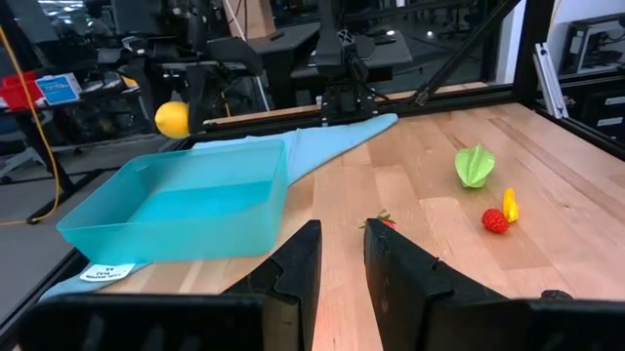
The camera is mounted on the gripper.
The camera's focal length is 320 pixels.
**Find the depth of the spot at <59, 200>. Measure in inches.**
94.4 in

**If I'm looking through this camera, how far away is the spot at <18, 252> (inches)?**
76.3 in

**Estimate how far the spot at <59, 195> lies from the spot at <562, 125> in the physical scene. Measure in inches.**
120.5 in

**Looking at this photo, what's the depth of the spot at <562, 125> (inches)?**
21.1 in

**What depth would a depth sensor at the camera report for the spot at <78, 235> (inches)?**
13.9 in

**Distance of the spot at <59, 200> relative to the spot at <139, 212> (inches)?**
100.7 in

**For my depth test, please say which of the spot at <59, 195> and the spot at <517, 272> is the farther object.**
the spot at <59, 195>

